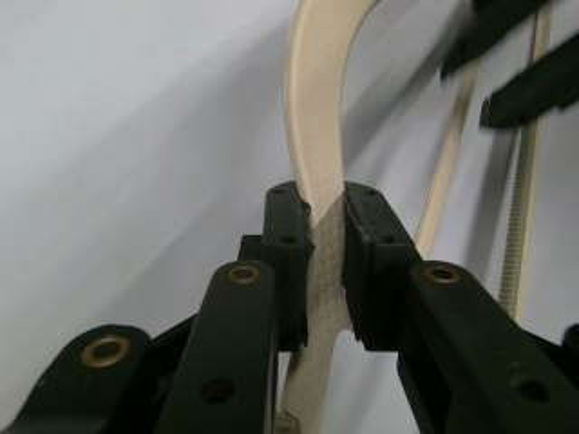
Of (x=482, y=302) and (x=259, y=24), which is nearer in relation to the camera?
(x=482, y=302)

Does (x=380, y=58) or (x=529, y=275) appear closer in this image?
(x=529, y=275)

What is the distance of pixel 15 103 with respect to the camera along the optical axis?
0.450 ft

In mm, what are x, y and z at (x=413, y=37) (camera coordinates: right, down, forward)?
(65, -94, 204)

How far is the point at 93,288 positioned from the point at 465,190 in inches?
6.13

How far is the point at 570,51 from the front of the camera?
0.368 ft

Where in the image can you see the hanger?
(317, 170)

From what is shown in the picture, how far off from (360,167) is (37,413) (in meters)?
0.140

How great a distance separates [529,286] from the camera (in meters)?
0.168

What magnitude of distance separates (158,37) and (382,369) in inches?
6.18

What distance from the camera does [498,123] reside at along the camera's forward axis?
0.402 feet

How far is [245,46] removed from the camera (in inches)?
6.77

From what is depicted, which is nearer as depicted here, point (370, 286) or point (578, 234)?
point (370, 286)

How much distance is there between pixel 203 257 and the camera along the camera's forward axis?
0.136 meters

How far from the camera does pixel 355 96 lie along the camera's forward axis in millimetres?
179

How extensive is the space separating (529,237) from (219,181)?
0.458 feet

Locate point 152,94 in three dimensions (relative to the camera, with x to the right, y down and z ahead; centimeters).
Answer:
(-5.3, -4.7, 15.2)

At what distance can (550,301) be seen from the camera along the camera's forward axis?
0.555ft
